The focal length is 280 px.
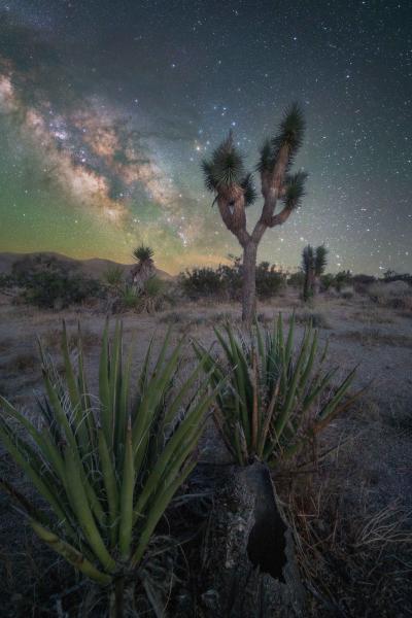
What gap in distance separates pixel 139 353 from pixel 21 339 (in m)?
3.85

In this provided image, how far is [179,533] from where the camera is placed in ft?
4.39

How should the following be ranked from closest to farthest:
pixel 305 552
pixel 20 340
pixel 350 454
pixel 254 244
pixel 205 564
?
pixel 205 564
pixel 305 552
pixel 350 454
pixel 20 340
pixel 254 244

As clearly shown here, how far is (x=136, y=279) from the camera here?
1587cm

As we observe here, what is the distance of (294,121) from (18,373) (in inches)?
502

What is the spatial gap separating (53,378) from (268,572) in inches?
49.0

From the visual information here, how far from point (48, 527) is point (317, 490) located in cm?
148

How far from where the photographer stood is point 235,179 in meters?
11.4

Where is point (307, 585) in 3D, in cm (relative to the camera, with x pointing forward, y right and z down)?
(117, 42, 116)

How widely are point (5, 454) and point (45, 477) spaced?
2183 millimetres

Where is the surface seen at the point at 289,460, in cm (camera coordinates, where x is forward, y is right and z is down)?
(164, 50, 90)

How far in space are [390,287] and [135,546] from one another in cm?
2964

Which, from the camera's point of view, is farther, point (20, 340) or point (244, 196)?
point (244, 196)

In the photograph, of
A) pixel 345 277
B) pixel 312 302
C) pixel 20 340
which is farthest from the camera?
pixel 345 277

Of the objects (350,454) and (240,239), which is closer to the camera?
(350,454)

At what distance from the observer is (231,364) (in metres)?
1.82

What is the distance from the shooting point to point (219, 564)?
109 centimetres

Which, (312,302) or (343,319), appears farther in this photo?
(312,302)

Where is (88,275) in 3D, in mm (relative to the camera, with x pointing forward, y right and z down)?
(21672, -9170, -2603)

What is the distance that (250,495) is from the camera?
46.8 inches

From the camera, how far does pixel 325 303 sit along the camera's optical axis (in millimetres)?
19188

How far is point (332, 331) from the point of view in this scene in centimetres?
914

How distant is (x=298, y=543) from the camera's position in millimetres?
1247
